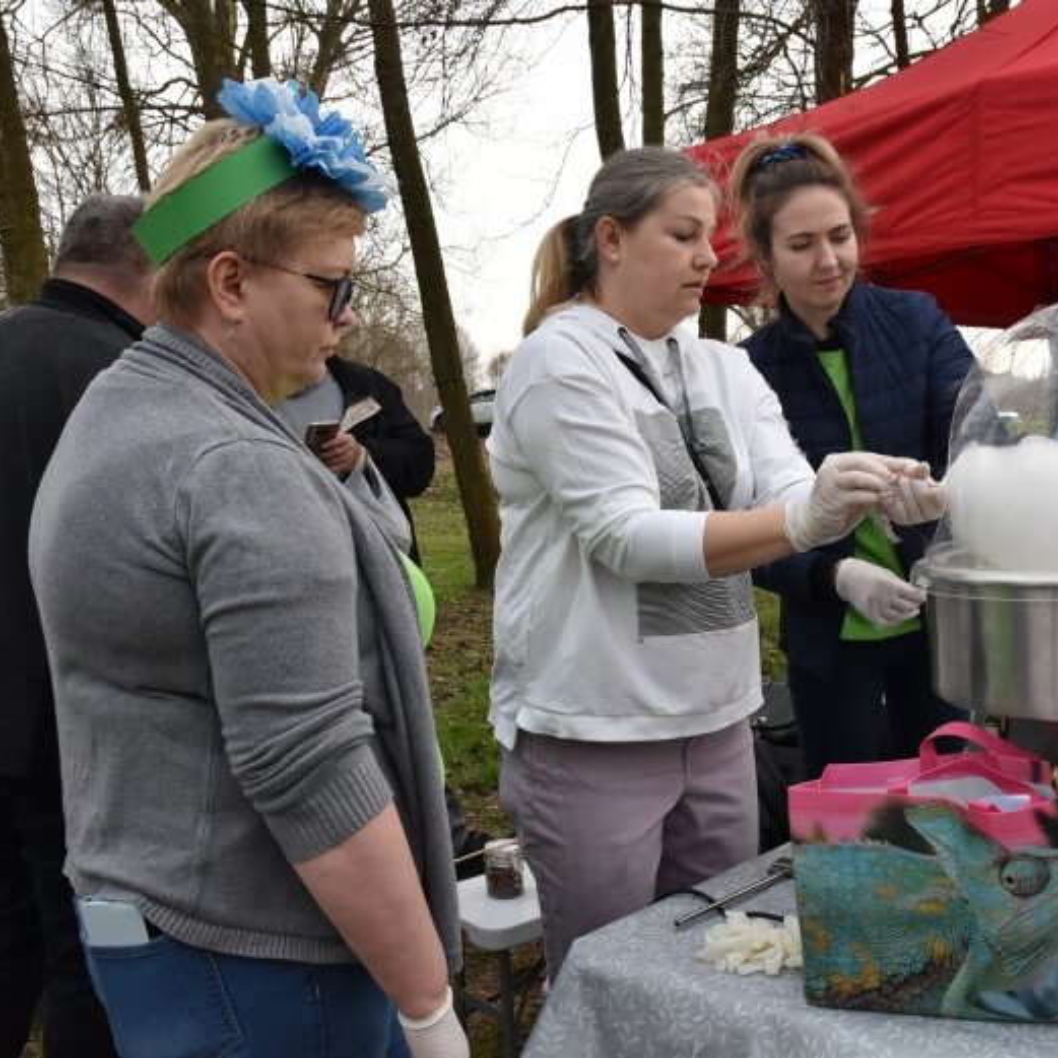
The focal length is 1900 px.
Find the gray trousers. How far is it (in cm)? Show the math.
Pixel: (626, 821)
Endpoints: (524, 853), (754, 780)
Span in the image = √((754 − 524)² + (853 − 780)²) = 241 px
Actual span ≈ 35.0 cm
Distance = focal length × actual span / span in the image = 1900 × 35.0 / 241 = 275.9 cm
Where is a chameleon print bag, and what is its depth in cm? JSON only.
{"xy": [957, 890], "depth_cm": 205.1}
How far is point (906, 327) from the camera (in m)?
3.497
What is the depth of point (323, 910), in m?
2.084
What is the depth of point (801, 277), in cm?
341.3
